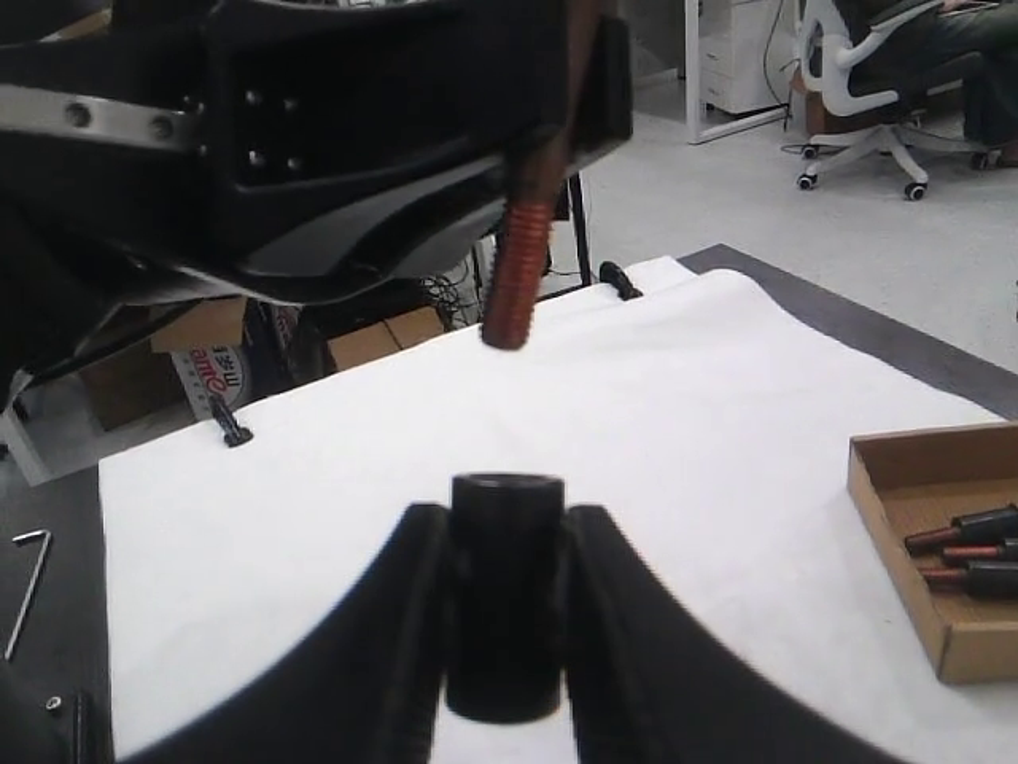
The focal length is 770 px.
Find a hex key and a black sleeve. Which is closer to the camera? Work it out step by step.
Hex key: at (31, 589), depth ~ 55.0 cm
Black sleeve: at (505, 599), depth ~ 10.7 cm
Comparison: 10.7 < 55.0
Closer: black sleeve
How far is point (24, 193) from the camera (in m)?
0.141
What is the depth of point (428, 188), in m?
0.136
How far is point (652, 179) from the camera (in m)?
3.487
